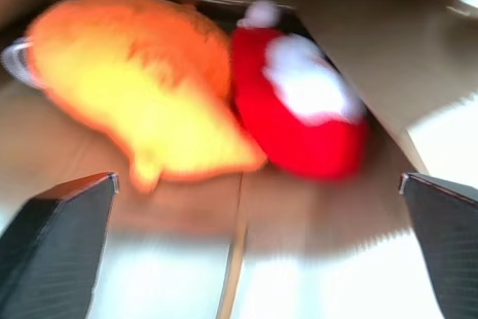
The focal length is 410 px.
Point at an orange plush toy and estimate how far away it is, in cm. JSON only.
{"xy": [133, 63], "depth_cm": 15.5}
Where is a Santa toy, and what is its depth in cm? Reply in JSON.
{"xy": [297, 106], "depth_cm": 16.3}
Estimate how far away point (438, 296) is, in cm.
8.5
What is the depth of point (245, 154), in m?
0.167
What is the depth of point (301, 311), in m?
0.151
